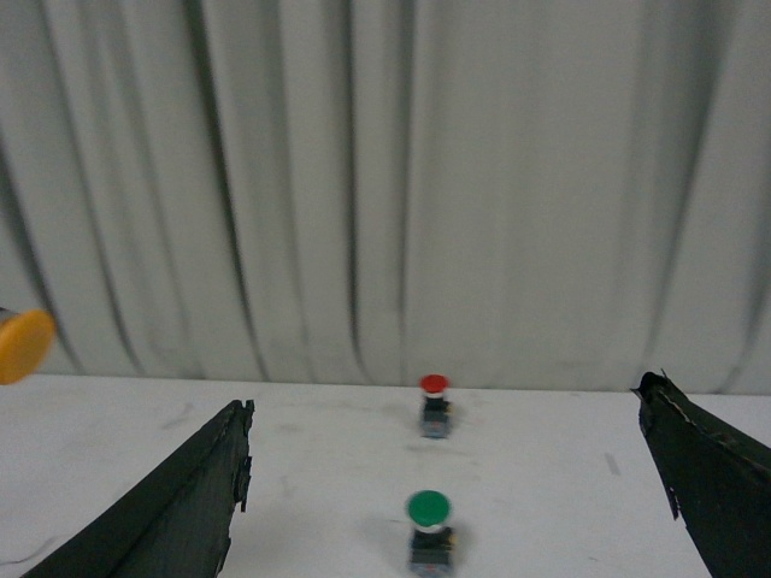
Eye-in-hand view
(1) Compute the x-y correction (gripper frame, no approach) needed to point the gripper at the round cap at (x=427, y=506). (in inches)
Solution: You'd go 1.0 in to the right and 11.1 in down.
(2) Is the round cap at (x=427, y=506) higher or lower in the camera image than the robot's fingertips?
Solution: In the camera image, the round cap at (x=427, y=506) appears lower than the robot's fingertips.
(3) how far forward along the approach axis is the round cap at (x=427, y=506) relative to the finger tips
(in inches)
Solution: The round cap at (x=427, y=506): 7.1 in.
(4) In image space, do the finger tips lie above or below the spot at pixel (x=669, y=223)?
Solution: In the photo, the finger tips are below the spot at pixel (x=669, y=223).
